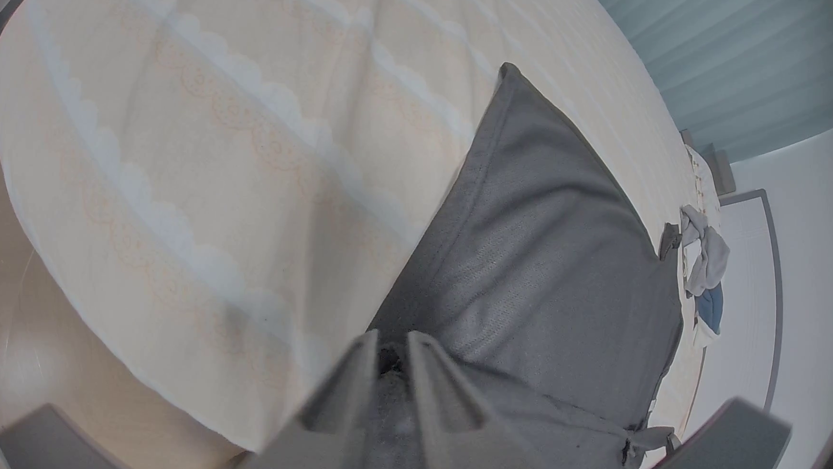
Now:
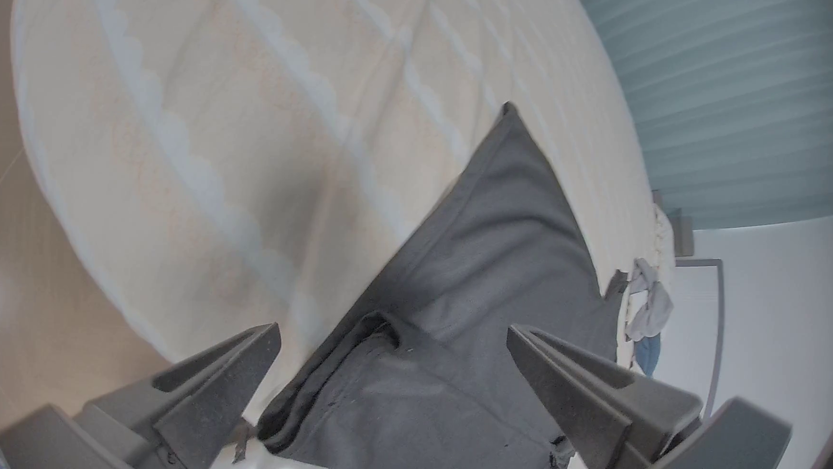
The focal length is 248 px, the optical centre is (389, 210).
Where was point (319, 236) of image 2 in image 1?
[306, 262]
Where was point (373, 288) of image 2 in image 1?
[384, 311]
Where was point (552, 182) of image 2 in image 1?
[577, 141]
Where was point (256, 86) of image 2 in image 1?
[209, 113]
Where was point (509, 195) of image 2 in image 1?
[531, 165]
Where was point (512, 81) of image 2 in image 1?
[504, 41]
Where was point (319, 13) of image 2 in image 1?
[266, 21]
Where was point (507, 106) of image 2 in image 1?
[505, 67]
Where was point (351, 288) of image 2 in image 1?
[358, 315]
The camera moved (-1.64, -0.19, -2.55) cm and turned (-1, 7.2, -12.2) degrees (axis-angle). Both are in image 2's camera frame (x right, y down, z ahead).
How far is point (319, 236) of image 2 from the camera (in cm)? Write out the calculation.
Match in image 1: (306, 262)
Lens distortion: small
Without the rotation = (306, 262) rotated by (1, -7.2, 12.2) degrees = (261, 237)
Shift in x = 261 − 319 = -58 px
Pixels from centre = 261 − 389 = -128 px
Depth = (focal length × move right − pixels from centre × move ahead) ÷ shift = (248 × (-1.64) − (-128) × (-2.55)) ÷ (-58) = (-406.72 − 326.4) ÷ (-58) = -733.12 ÷ (-58) = 12.6 cm
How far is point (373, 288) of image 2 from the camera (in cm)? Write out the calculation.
Match in image 1: (384, 311)
Lens distortion: small
Without the rotation = (384, 311) rotated by (1, -7.2, 12.2) degrees = (332, 301)
Shift in x = 332 − 373 = -41 px
Pixels from centre = 332 − 389 = -57 px
Depth = (focal length × move right − pixels from centre × move ahead) ÷ shift = (248 × (-1.64) − (-57) × (-2.55)) ÷ (-41) = (-406.72 − 145.35) ÷ (-41) = -552.07 ÷ (-41) = 13.5 cm
